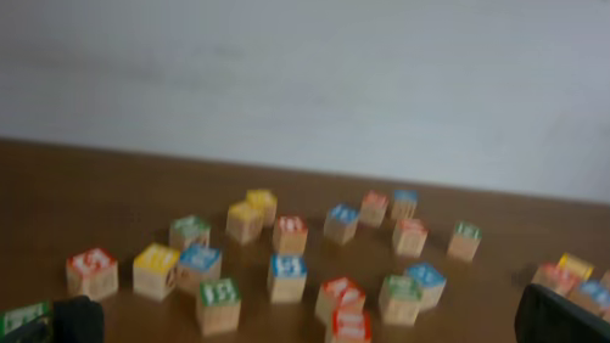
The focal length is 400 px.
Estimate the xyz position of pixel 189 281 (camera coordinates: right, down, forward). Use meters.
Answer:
(-0.106, 0.101, 0.359)

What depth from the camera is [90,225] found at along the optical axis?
430mm

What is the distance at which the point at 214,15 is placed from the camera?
549 millimetres

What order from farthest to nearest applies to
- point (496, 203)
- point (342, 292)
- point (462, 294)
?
point (496, 203) > point (462, 294) > point (342, 292)

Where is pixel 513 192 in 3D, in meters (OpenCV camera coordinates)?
(0.374, 0.039, 0.713)

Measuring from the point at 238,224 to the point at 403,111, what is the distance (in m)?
0.334

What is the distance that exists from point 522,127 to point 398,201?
28.3 centimetres

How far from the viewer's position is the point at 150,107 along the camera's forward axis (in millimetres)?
592

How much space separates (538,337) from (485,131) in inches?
25.15

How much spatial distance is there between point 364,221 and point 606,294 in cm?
27.3

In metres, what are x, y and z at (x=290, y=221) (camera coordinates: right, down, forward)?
(-0.017, 0.057, 0.445)

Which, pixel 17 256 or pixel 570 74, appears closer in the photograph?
pixel 17 256

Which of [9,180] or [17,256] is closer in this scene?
[17,256]

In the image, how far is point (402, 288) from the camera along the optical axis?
0.372 meters

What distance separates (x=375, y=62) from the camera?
0.596 metres

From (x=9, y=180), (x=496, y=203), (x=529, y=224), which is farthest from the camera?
(x=496, y=203)

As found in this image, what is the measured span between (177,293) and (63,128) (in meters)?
0.386

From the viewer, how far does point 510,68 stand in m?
0.618

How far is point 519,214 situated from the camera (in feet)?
2.086

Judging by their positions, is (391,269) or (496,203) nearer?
(391,269)

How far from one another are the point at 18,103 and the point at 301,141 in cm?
42.5

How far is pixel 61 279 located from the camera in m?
0.352

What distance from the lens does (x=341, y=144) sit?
64.5cm
